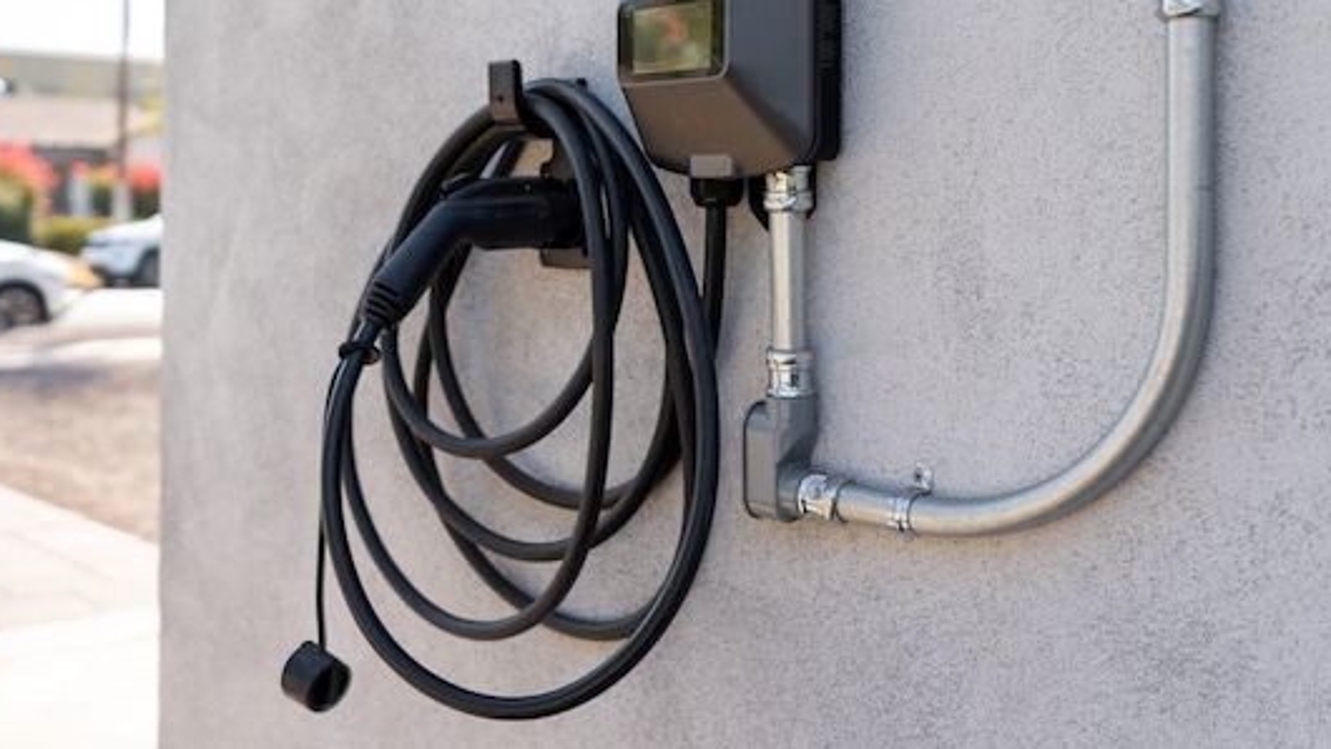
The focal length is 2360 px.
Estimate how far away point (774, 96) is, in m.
1.91
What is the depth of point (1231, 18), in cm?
171.7
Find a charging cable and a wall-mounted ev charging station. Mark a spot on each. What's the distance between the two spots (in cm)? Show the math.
Charging cable: at (433, 265), depth ≈ 209.8 cm
Wall-mounted ev charging station: at (608, 199), depth ≈ 208.3 cm
Difference across the image ≈ 16.7 cm
Depth difference = 209.8 - 208.3 = 1.5 cm
Distance = √(difference across the image² + depth difference²) = √(16.7² + 1.5²) = 16.8 cm
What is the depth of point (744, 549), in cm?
207.5
